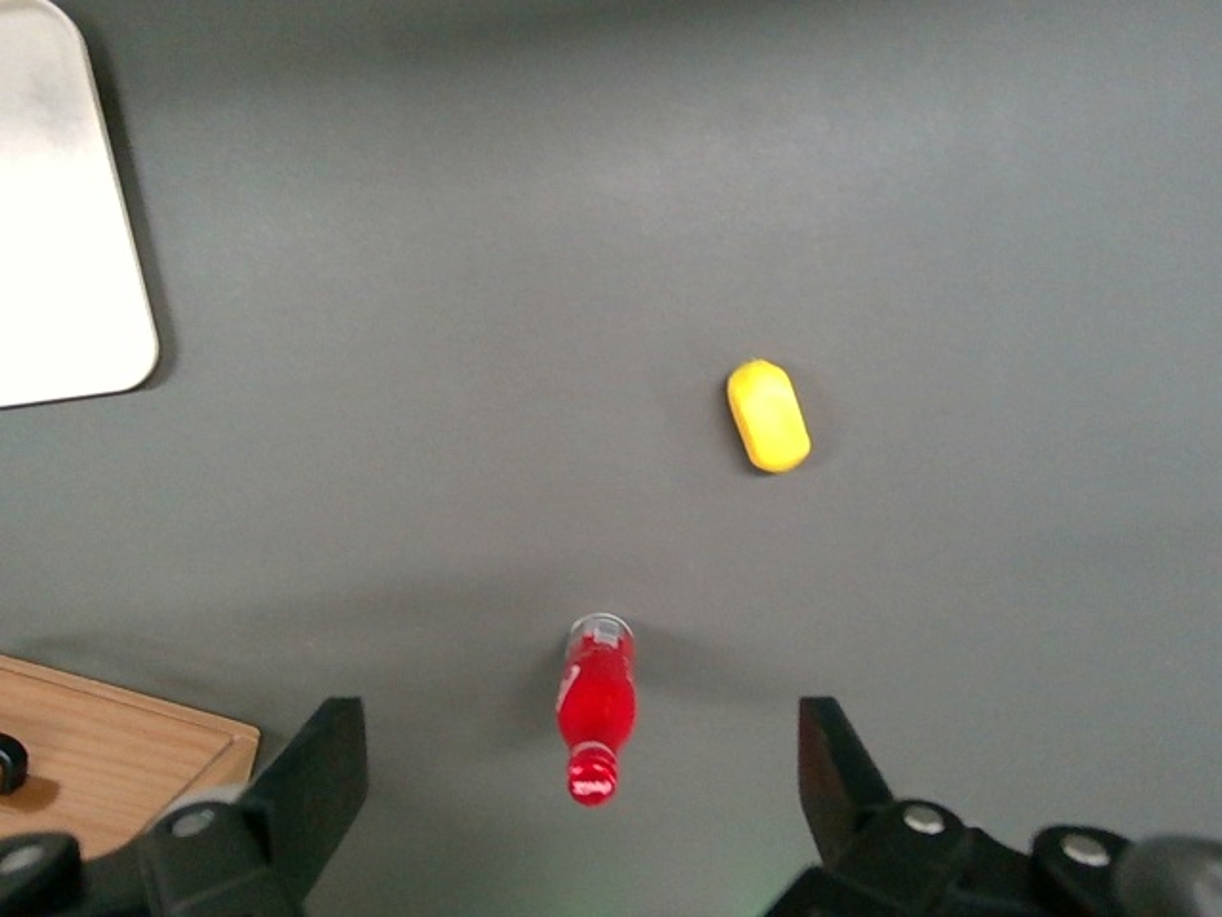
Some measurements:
Would a 0.81 inches slot accommodate the yellow lemon widthwise? (Y/N) -> N.
Actual length of the yellow lemon, please. Answer in inches. -> 3.2
How far from the wooden drawer cabinet at pixel (96,755) is the yellow lemon at pixel (768,417) (inches)? -> 21.4
